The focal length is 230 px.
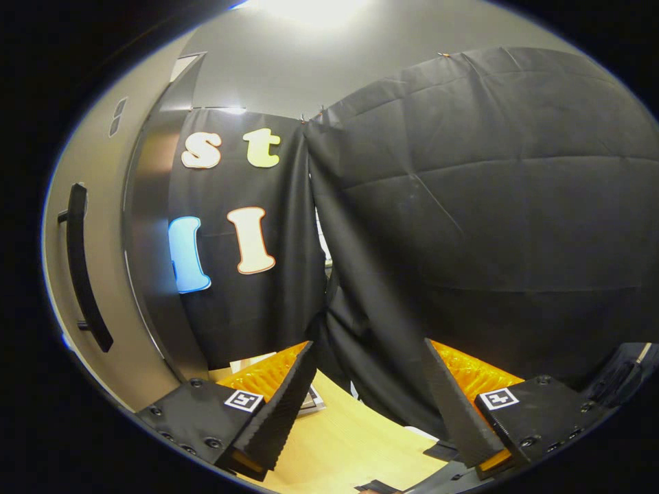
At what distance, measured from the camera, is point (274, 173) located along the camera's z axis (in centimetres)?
102.2

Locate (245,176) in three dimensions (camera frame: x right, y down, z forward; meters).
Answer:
(-0.406, -0.368, 0.922)

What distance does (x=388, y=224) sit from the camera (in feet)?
2.249

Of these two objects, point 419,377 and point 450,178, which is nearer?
point 450,178

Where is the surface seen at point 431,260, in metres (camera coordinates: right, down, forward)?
(0.294, 0.044, 0.577)

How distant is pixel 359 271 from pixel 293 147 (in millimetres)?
856

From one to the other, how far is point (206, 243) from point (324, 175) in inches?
24.71

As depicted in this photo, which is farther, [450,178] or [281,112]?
[281,112]

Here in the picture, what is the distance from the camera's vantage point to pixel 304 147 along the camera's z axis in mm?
1116

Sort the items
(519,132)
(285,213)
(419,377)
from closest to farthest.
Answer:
(519,132) < (419,377) < (285,213)

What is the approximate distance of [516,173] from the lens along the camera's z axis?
0.351 m

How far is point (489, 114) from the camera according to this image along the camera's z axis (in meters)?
0.364

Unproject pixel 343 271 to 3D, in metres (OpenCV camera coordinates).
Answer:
(0.058, 0.117, 0.913)

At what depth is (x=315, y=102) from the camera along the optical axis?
114.5 centimetres

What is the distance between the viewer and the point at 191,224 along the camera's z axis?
2.237 feet

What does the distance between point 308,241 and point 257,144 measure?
64.2 cm

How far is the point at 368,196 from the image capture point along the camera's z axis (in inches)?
29.15

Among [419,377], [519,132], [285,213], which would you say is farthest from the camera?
[285,213]

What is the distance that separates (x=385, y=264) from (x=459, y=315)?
32.3 centimetres

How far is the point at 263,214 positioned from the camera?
0.957 metres

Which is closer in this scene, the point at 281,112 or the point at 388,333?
the point at 388,333

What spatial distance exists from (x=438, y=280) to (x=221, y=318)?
0.803 meters

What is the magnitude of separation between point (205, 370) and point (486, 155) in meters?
1.044
